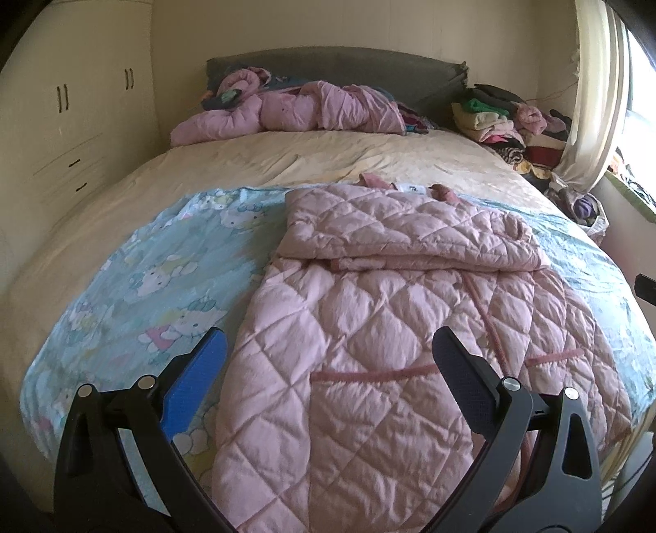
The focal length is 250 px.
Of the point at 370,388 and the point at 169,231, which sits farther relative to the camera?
the point at 169,231

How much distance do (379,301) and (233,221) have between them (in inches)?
13.50

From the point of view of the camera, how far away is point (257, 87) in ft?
4.11

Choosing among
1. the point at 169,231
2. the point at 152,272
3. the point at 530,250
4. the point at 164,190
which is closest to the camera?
the point at 530,250

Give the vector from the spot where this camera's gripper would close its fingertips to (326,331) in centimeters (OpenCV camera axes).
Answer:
(-0.1, 4.0, 13.3)

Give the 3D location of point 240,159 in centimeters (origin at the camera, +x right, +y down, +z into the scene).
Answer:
(-34.3, -40.1, 89.7)

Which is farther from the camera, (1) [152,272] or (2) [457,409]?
(1) [152,272]

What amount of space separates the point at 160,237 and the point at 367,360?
18.90 inches

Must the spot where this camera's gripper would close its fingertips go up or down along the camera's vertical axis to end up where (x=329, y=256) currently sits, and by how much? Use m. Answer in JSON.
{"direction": "up", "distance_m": 0.042}

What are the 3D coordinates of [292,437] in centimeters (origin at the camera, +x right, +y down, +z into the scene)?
(-3.0, 15.1, 17.7)

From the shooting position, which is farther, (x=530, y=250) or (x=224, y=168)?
(x=224, y=168)

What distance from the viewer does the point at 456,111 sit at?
5.021 ft

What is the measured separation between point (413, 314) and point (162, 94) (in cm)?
287.4

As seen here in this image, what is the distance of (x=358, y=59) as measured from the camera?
1484 mm

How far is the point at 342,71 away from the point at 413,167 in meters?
1.36

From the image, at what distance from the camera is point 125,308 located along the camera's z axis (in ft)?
0.99

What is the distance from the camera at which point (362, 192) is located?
1.404ft

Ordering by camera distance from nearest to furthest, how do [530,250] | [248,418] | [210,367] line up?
[210,367] < [248,418] < [530,250]

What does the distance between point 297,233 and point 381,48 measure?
7.093ft

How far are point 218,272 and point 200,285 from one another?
39mm

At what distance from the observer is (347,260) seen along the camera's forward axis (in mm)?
340

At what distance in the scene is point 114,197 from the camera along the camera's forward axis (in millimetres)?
678

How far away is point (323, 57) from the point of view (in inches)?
58.80

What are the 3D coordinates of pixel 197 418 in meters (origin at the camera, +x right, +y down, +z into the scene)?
(-0.132, 0.159, 0.193)

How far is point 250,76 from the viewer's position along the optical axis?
1.21m

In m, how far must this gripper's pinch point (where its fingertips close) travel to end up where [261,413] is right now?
0.12

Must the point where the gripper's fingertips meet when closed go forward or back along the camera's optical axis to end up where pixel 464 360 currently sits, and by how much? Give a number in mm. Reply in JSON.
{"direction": "back", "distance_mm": 51}
